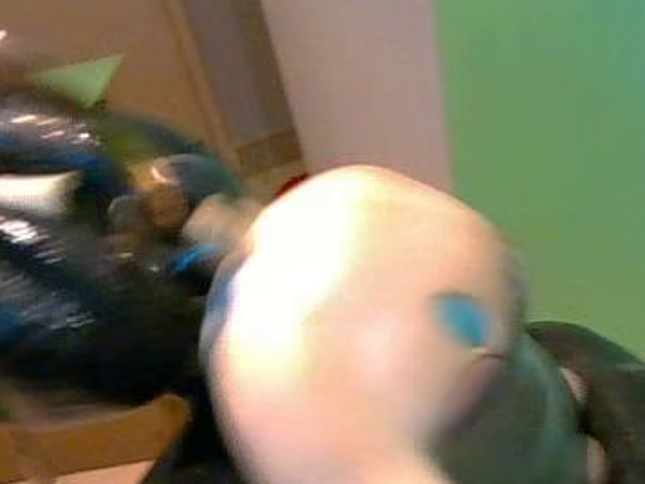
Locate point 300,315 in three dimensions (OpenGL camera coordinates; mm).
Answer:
(-2, -6, -63)

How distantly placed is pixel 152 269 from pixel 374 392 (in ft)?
0.085

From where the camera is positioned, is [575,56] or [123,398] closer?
[123,398]

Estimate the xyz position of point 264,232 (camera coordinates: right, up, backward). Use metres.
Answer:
(-0.006, 0.001, -0.071)

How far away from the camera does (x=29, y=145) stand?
79 mm

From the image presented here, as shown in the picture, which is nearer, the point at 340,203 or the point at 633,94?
the point at 340,203

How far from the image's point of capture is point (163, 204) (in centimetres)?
7.7

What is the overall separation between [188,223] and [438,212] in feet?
0.084

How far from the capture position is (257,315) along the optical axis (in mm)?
64

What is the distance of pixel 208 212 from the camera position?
7.7 cm

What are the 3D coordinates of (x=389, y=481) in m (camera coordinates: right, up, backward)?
(0.005, -0.020, -0.059)

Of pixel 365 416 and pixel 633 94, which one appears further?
pixel 633 94

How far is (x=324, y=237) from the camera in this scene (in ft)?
0.222

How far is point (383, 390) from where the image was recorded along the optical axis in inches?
2.40

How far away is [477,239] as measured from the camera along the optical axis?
0.071m

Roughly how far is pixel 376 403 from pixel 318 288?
0.037 feet

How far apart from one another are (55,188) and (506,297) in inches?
1.83

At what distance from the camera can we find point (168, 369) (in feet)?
0.231

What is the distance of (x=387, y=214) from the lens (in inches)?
2.73

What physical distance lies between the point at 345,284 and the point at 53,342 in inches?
1.08
